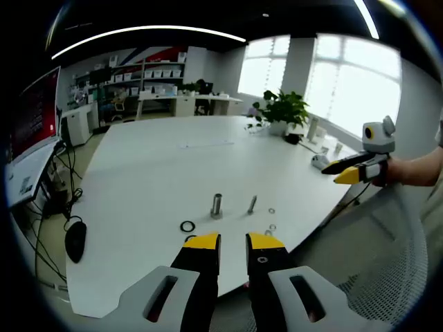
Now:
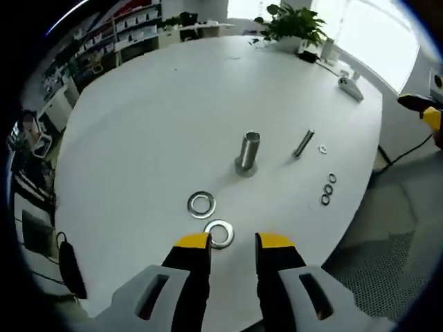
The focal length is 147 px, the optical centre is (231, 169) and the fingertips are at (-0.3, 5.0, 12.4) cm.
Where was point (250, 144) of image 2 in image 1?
[217, 200]
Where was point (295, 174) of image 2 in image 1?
[247, 222]
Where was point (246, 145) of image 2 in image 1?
[215, 201]
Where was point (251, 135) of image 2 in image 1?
[217, 195]
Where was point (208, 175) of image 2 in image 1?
[194, 214]
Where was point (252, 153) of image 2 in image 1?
[218, 205]
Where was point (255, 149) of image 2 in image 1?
[219, 203]
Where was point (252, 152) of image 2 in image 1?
[218, 205]
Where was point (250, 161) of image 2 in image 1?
[217, 210]
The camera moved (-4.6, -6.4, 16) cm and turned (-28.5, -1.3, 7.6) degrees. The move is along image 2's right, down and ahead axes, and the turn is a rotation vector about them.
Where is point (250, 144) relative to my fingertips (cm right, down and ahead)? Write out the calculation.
In image 1: (217, 200)
Lens distortion: small
Corrected for the turn = (217, 200) rotated by (28.5, 1.3, -7.6) degrees = (219, 127)
Parallax in x = 219 - 250 = -31 px
Pixels from centre = 219 - 231 = -12 px
Depth = (focal length * move right - pixels from centre * move ahead) / parallax = (147 * (-4.6) - (-12) * 16) / (-31) = (-676.2 - (-192)) / (-31) = -484.2 / (-31) = 15.6 cm
Right of the camera = (x - centre x) * depth / focal length = (250 - 231) * 15.6 / 147 = 2.0 cm
Down from the camera = (y - centre y) * depth / focal length = (144 - 169) * 15.6 / 147 = -2.7 cm
Offset = (right, down, depth) - fingertips = (2.0, -2.7, 15.6) - (-0.3, 5.0, 12.4) = (2.3, -7.7, 3.2) cm
Would closing now pinch that exact spot? no
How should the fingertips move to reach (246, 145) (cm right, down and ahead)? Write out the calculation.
In image 1: (215, 201)
Lens distortion: small
Corrected for the turn = (215, 201) rotated by (28.5, 1.3, -7.6) degrees = (218, 128)
Parallax in x = 218 - 246 = -28 px
Pixels from centre = 218 - 231 = -13 px
Depth = (focal length * move right - pixels from centre * move ahead) / parallax = (147 * (-4.6) - (-13) * 16) / (-28) = (-676.2 - (-208)) / (-28) = -468.2 / (-28) = 16.7 cm
Right of the camera = (x - centre x) * depth / focal length = (246 - 231) * 16.7 / 147 = 1.7 cm
Down from the camera = (y - centre y) * depth / focal length = (145 - 169) * 16.7 / 147 = -2.7 cm
Offset = (right, down, depth) - fingertips = (1.7, -2.7, 16.7) - (-0.3, 5.0, 12.4) = (2.0, -7.7, 4.3) cm
Would closing now pinch that exact spot? no
